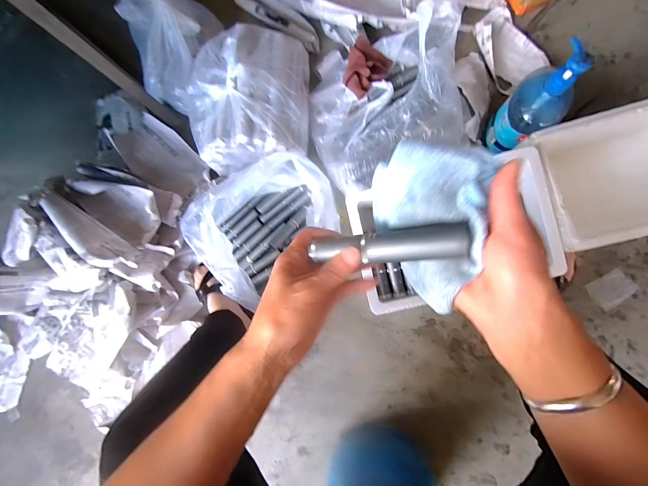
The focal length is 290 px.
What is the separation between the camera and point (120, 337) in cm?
66.3

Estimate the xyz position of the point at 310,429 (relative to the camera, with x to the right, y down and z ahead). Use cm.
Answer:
(-3.2, 44.1, 68.1)

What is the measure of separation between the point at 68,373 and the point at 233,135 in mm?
663

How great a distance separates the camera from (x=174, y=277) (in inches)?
29.07

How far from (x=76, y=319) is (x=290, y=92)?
0.717 m

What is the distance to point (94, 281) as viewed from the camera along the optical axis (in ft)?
2.139

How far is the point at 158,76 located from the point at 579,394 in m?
0.917

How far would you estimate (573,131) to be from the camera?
51.5cm

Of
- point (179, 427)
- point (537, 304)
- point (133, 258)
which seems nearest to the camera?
point (537, 304)

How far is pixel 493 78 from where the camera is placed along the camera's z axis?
670 mm

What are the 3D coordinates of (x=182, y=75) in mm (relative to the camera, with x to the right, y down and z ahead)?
(-344, -409, 694)

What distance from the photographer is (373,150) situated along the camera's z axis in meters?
0.643

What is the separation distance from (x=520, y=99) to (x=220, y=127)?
60.7 centimetres

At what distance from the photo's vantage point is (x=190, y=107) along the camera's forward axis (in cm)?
67.6

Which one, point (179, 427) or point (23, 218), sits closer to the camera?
point (179, 427)

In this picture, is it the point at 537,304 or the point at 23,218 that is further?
the point at 23,218

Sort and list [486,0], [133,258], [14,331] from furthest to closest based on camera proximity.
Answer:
[14,331] > [486,0] > [133,258]

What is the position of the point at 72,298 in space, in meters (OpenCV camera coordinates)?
(-0.581, 0.128, 0.661)

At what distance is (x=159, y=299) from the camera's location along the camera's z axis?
69.8cm

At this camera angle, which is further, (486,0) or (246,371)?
(486,0)

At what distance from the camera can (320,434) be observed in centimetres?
67.9

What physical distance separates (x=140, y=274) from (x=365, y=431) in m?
0.610

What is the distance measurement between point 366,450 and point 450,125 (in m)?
0.712
